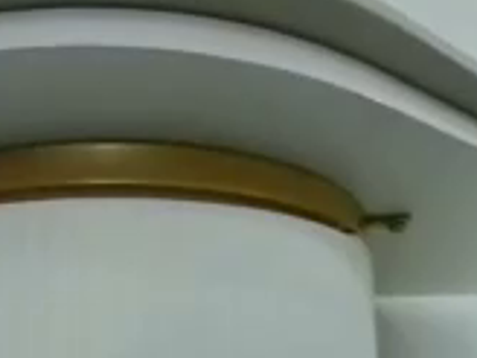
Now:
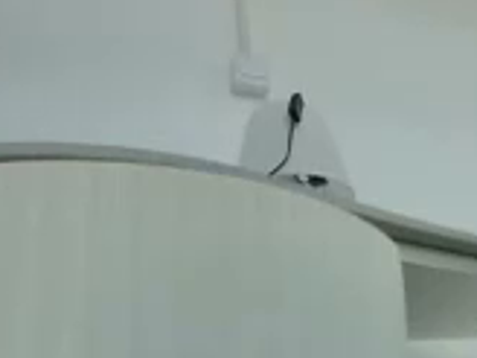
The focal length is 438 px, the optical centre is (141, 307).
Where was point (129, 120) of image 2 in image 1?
hidden
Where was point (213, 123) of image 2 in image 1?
hidden
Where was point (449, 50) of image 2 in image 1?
out of view
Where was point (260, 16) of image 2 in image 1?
out of view
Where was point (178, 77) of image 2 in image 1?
hidden
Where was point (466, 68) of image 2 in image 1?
out of view
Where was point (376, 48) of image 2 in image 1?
out of view
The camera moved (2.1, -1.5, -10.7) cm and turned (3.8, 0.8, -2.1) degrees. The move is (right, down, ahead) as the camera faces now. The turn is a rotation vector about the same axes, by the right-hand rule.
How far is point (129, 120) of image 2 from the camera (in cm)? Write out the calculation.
Same point in image 1: hidden, so can't triangulate
Estimated depth ≈ 90.5 cm
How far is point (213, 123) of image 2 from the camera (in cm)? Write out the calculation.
Same point in image 1: hidden, so can't triangulate
Estimated depth ≈ 92.8 cm
